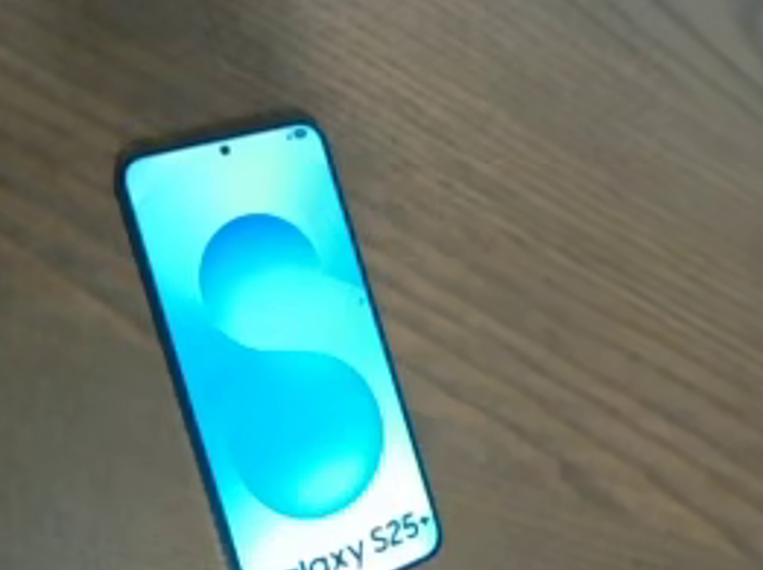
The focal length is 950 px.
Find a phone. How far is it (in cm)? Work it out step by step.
Pixel: (244, 241)
Edge pixels: (179, 395), (381, 335)
Apparent span = √((381 - 179)² + (395 - 335)²) = 211 px
Real span ≈ 7.3 cm
Distance = focal length × real span / apparent span = 950 × 7.3 / 211 = 32.9 cm
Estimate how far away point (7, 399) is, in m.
0.282
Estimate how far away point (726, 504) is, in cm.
40.1
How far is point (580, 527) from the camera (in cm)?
36.7
